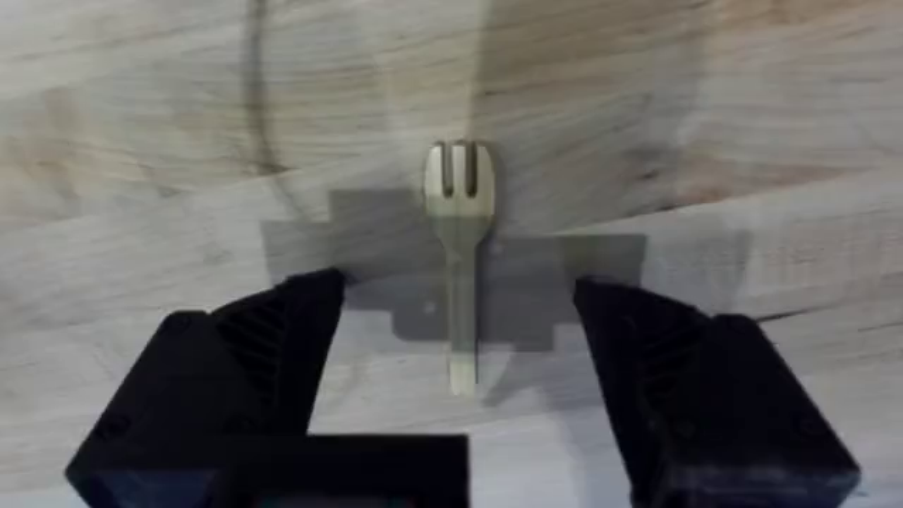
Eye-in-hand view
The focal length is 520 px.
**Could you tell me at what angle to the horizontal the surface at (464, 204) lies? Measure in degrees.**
7

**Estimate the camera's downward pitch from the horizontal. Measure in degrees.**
62

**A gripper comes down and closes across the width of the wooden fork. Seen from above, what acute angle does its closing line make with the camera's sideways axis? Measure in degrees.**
4

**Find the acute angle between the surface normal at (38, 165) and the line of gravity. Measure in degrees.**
0

